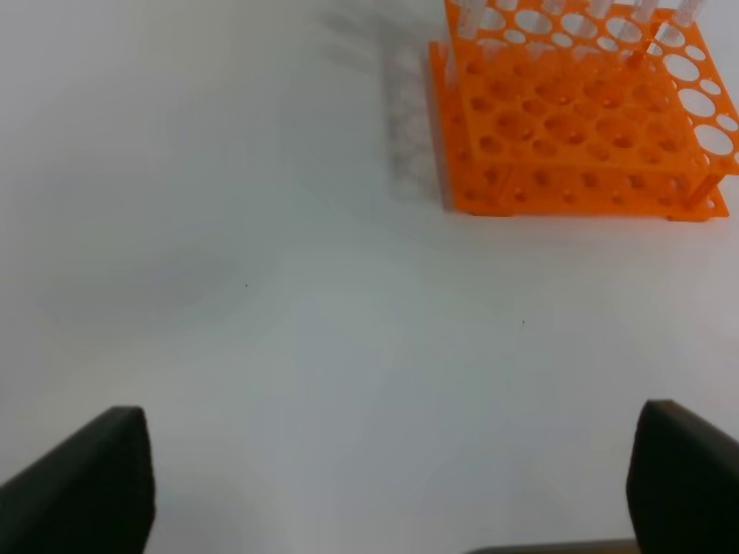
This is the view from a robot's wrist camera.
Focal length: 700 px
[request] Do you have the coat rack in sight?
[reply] No.
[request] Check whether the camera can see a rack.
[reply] Yes.
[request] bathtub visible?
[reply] No.
